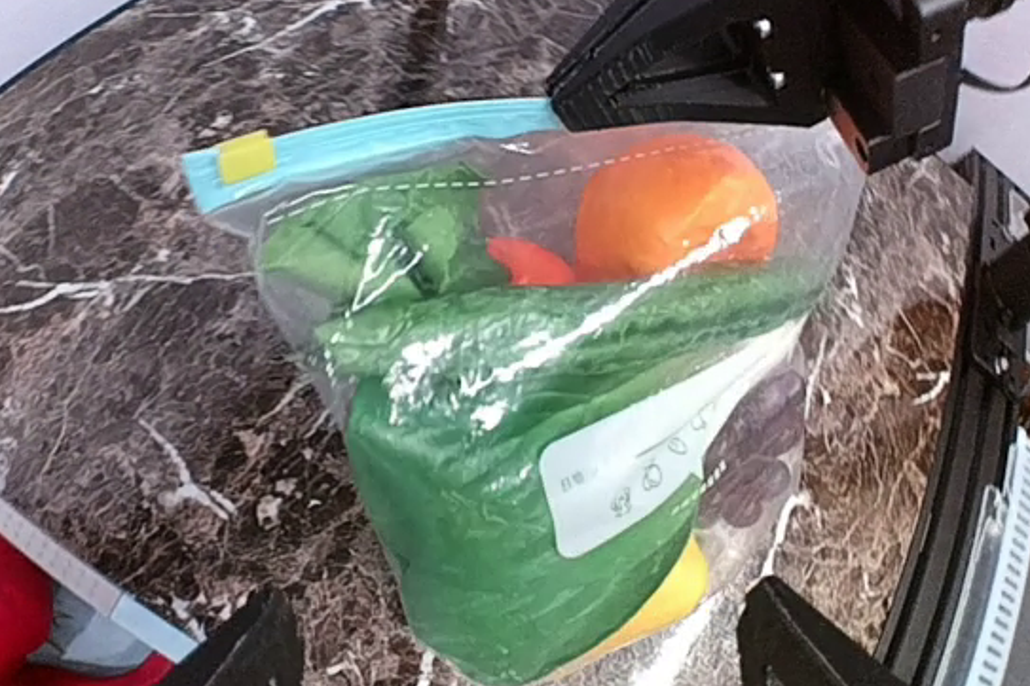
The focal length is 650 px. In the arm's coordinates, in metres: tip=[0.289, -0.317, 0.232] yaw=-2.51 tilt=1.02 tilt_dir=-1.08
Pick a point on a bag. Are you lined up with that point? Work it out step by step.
Bag: pixel (543, 317)
Where the gripper would land if it went straight down: (418, 645)
Gap right in the image ~ 0.015 m
Gap up in the image ~ 0.080 m
Image right, in the arm's axes = (cos(yaw), sin(yaw)) = (cos(-2.51), sin(-2.51)) = (-0.807, -0.590)
Image up, in the arm's axes = (-sin(yaw), cos(yaw)) = (0.590, -0.807)
Move = gap right * image right + gap up * image up = 0.015 * (-0.807, -0.590) + 0.080 * (0.590, -0.807) = (0.035, -0.073) m
Goal = tip + move = (0.289, -0.317) + (0.035, -0.073) = (0.324, -0.390) m
Length of the move = sqrt(0.035**2 + (-0.073)**2) = 0.081 m
Lined up (within 0.02 m)? 0.081 >= 0.02, so no
